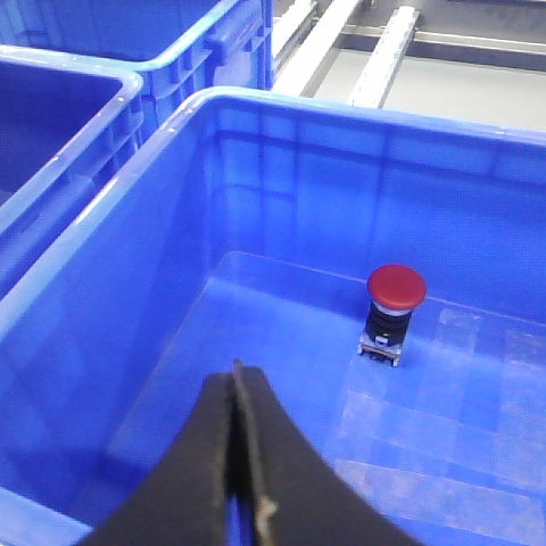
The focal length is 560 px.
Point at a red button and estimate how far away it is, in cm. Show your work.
Pixel: (398, 287)
Endpoints: (367, 287), (425, 287)
Size in the image = 425 - 367 = 58 px
True size: about 3.8 cm
Depth = focal length * true size / size in the image = 560 * 3.8 / 58 = 36.7 cm
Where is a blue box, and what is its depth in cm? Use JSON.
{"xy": [188, 46], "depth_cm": 48.9}
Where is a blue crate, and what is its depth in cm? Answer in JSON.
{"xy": [236, 241], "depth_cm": 51.3}
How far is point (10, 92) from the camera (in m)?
0.498
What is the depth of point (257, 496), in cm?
7.2
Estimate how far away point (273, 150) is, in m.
0.431
